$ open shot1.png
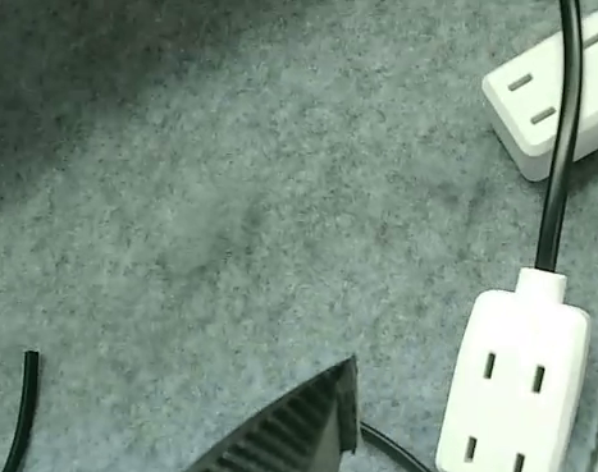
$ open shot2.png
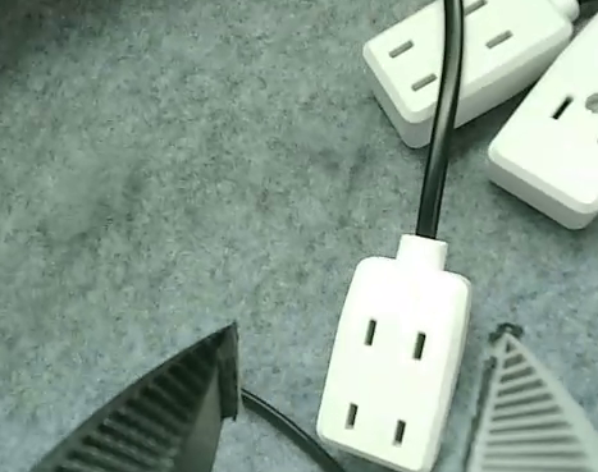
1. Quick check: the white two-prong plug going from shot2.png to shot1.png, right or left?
right
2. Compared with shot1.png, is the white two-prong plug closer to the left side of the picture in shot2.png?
yes
